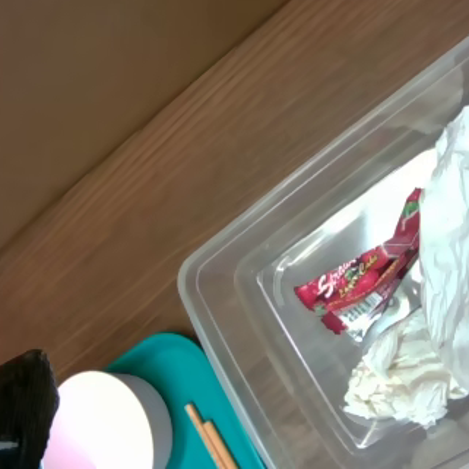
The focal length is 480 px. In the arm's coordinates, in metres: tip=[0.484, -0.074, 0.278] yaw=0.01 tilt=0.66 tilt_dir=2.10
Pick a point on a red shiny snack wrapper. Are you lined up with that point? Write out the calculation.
Red shiny snack wrapper: at (368, 276)
Going straight down, the gripper lands at: (414, 298)
Error right in the picture ≈ -0.027 m
Error up in the picture ≈ 0.015 m
Picture right, in the arm's axes = (cos(yaw), sin(yaw)) = (cos(0.01), sin(0.01)) = (1.000, 0.010)
Picture up, in the arm's axes = (-sin(yaw), cos(yaw)) = (-0.010, 1.000)
Move = error right × picture right + error up × picture up = -0.027 × (1.000, 0.010) + 0.015 × (-0.010, 1.000) = (-0.027, 0.015) m
New position = tip + move = (0.484, -0.074) + (-0.027, 0.015) = (0.457, -0.059) m
Length of the move = √((-0.027)² + 0.015²) = 0.031 m
Lined up (within 0.02 m)? 0.031 ≥ 0.02, so no
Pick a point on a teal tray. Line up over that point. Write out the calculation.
Teal tray: at (168, 361)
Going straight down, the gripper lands at: (414, 298)
Error right in the picture ≈ -0.218 m
Error up in the picture ≈ -0.064 m
Picture right, in the arm's axes = (cos(yaw), sin(yaw)) = (cos(0.01), sin(0.01)) = (1.000, 0.010)
Picture up, in the arm's axes = (-sin(yaw), cos(yaw)) = (-0.010, 1.000)
Move = error right × picture right + error up × picture up = -0.218 × (1.000, 0.010) + (-0.064) × (-0.010, 1.000) = (-0.217, -0.066) m
New position = tip + move = (0.484, -0.074) + (-0.217, -0.066) = (0.267, -0.140) m
Length of the move = √((-0.217)² + (-0.066)²) = 0.227 m
Lined up to begin with (within 0.02 m)? 0.227 ≥ 0.02, so no
